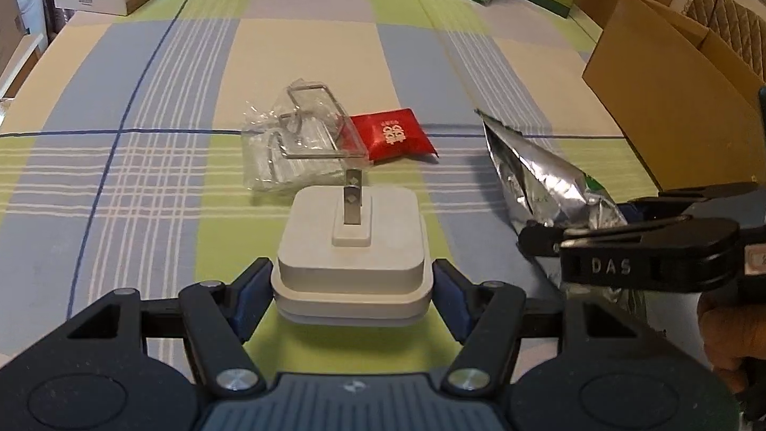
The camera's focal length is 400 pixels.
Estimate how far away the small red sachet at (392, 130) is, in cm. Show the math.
Actual size ≈ 3.6 cm
Endpoints: (390, 110), (397, 159)
Size in pixels = sqrt((397 - 390)^2 + (159 - 110)^2) = 49 px
Depth = focal length * actual size / size in pixels = 400 * 3.6 / 49 = 29.4 cm
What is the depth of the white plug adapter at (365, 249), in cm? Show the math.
Actual size ≈ 5.1 cm
Endpoints: (278, 247), (429, 251)
Size in pixels = sqrt((429 - 278)^2 + (251 - 247)^2) = 151 px
Depth = focal length * actual size / size in pixels = 400 * 5.1 / 151 = 13.5 cm
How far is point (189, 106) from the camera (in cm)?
28.5
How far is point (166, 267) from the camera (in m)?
0.196
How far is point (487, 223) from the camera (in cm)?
25.2
